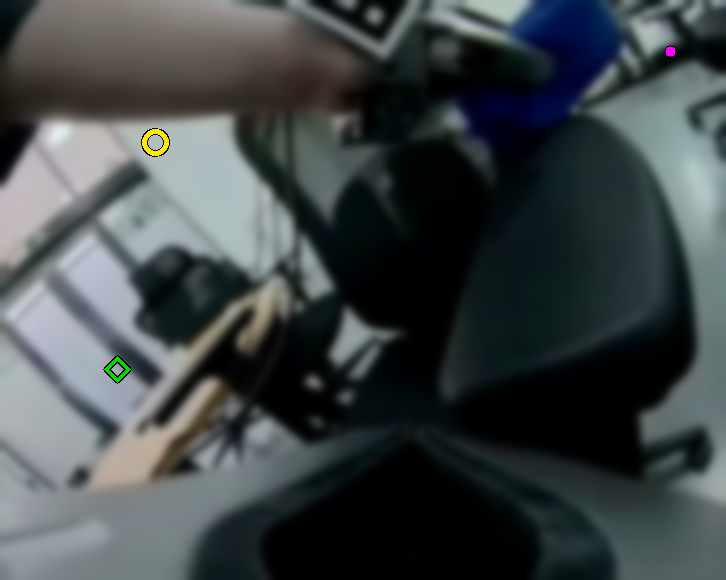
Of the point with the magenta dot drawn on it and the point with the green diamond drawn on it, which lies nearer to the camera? The point with the magenta dot drawn on it
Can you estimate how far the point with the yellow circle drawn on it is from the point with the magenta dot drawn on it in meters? 5.273m
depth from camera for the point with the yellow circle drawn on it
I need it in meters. 4.103m
